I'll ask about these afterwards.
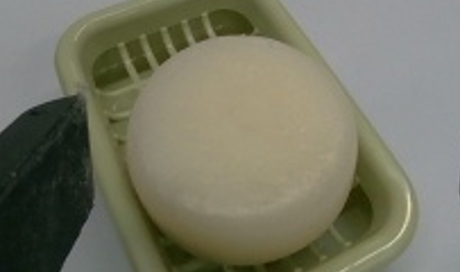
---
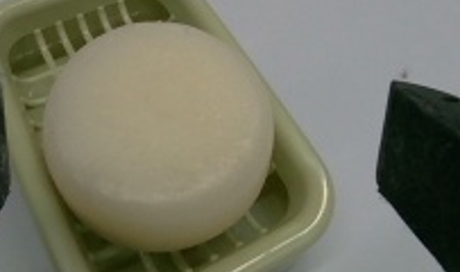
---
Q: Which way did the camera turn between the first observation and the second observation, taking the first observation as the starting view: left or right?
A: right
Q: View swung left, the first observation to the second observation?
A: no
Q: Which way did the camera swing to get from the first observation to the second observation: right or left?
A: right
